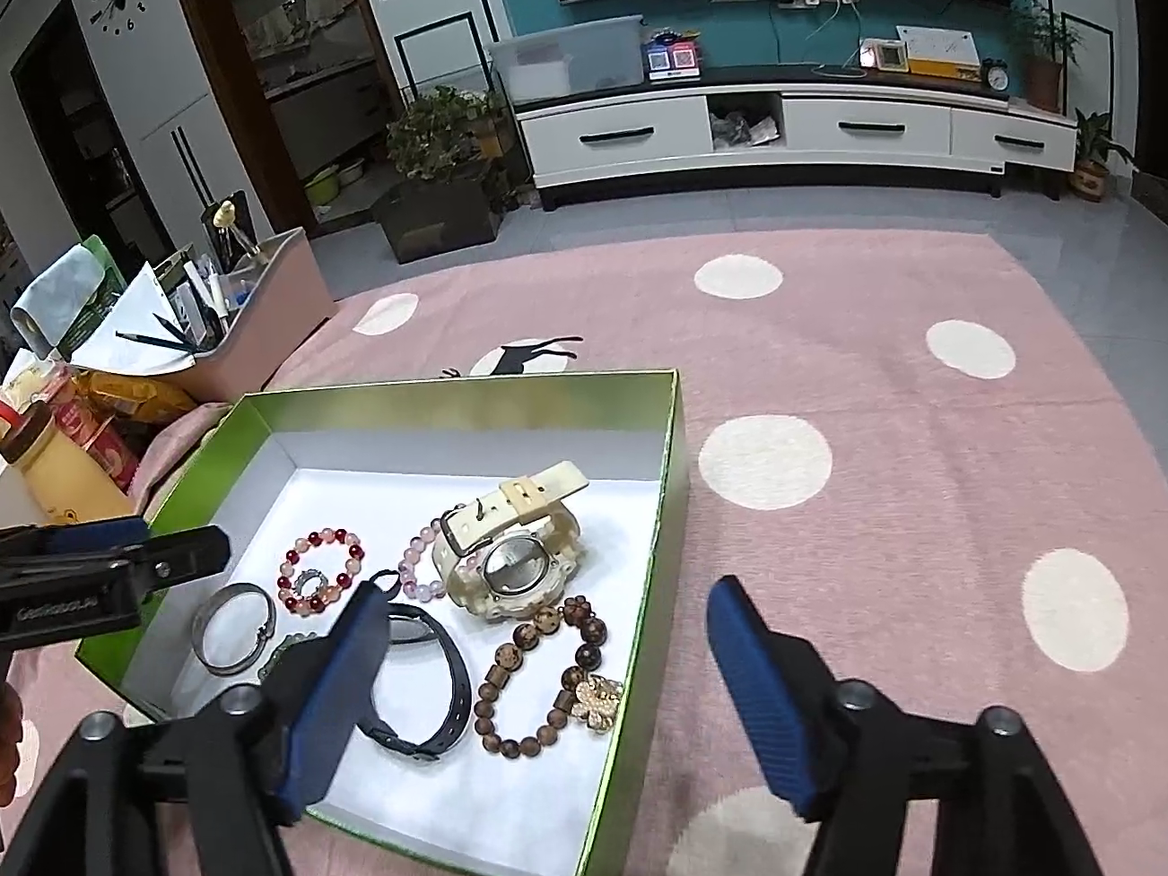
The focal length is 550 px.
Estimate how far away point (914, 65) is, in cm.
125.5
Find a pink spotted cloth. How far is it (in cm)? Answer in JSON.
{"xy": [955, 479], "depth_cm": 23.4}
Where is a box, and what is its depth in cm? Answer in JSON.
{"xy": [368, 458], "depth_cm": 33.5}
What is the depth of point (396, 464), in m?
0.330
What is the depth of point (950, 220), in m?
1.256
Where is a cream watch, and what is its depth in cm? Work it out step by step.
Position in the image: (502, 576)
Endpoints: (446, 586), (575, 517)
Apparent span = sqrt((575 - 446)^2 + (586 - 517)^2) = 146 px
True span: about 6.3 cm
Distance = focal length * true span / apparent span = 550 * 6.3 / 146 = 23.7 cm
